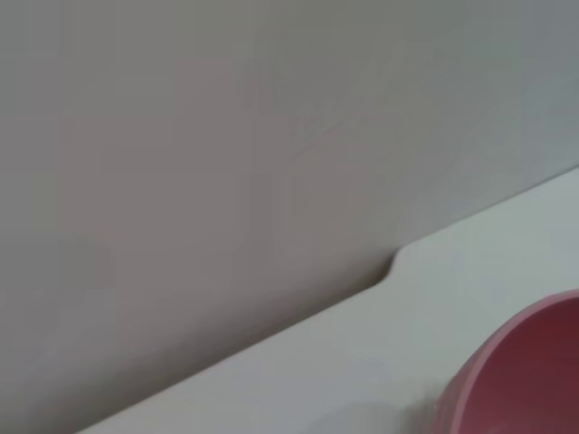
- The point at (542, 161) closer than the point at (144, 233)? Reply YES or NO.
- NO
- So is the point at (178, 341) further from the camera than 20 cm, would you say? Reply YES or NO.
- YES
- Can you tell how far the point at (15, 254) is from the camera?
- 25.8 cm
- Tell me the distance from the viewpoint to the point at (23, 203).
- 24.6 cm
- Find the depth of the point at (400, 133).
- 39.1 cm
